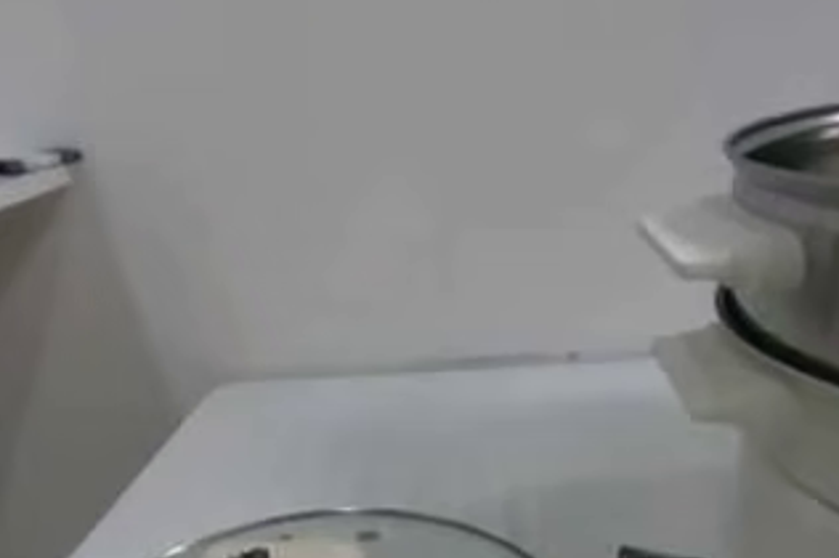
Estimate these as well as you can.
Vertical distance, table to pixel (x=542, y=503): 0.0 centimetres
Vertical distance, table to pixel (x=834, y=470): 10.9 centimetres
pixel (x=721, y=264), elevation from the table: 19.0 centimetres
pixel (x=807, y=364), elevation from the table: 15.2 centimetres
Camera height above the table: 28.7 centimetres
